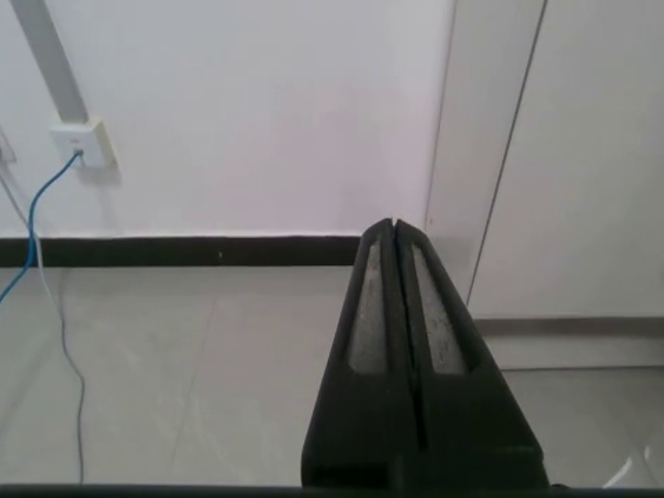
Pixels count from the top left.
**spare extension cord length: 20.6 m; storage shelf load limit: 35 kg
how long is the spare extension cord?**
the spare extension cord is 20.6 m long.

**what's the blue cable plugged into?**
it's plugged into a white box on the wall.

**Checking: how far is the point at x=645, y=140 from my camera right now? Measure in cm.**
Estimated at 43.1 centimetres.

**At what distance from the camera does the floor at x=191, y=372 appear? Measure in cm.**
Roughly 69.7 centimetres.

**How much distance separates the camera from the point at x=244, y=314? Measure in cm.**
It's 77.3 centimetres away.

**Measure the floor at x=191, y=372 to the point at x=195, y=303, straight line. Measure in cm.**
They're about 13.4 centimetres apart.

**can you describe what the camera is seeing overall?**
a black gripper with its two fingers together points out over a pale, shiny tiled floor. behind it there's a white wall with a dark baseboard, a pale panel on the right, and a blue cable and a greyish one on the left.

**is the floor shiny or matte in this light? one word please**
shiny

